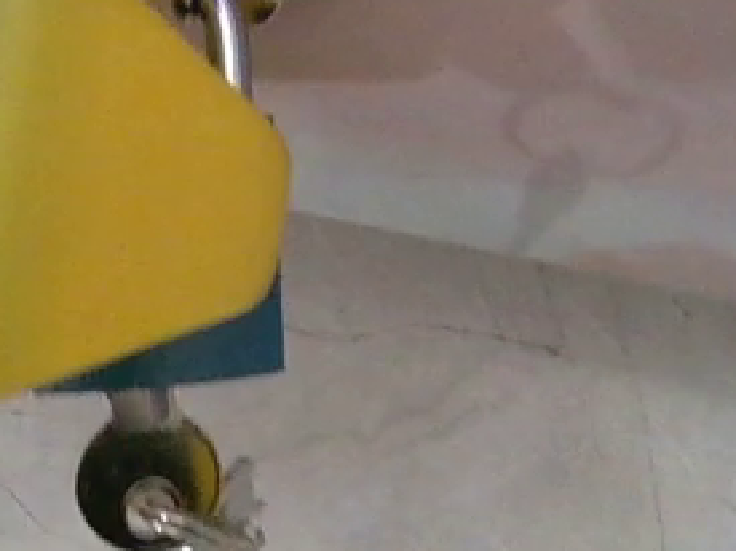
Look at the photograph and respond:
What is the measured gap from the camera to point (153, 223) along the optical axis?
7.6 cm

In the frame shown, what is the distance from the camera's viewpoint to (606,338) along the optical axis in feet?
0.65

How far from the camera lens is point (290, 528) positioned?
0.20 metres

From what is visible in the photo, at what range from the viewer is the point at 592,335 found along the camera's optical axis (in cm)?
19.7

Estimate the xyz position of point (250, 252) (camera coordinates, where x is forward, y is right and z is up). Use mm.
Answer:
(90, -10, 2)

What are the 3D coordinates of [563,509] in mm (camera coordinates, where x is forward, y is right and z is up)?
(192, 34, -41)

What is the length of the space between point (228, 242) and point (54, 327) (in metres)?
0.02

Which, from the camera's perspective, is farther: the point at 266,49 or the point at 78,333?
the point at 266,49

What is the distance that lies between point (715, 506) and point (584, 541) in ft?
0.07

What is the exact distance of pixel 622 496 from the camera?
191 mm

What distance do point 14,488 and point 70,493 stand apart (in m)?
0.01

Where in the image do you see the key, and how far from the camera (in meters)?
(156, 488), 0.098 meters

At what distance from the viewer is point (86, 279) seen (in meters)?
0.07

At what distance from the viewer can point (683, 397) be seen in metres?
0.19

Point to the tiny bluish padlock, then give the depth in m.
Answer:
(226, 338), 0.093 m

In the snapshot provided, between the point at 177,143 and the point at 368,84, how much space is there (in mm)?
46

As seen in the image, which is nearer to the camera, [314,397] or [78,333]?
[78,333]

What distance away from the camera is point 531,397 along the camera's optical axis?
0.20m

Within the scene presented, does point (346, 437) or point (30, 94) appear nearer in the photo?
point (30, 94)
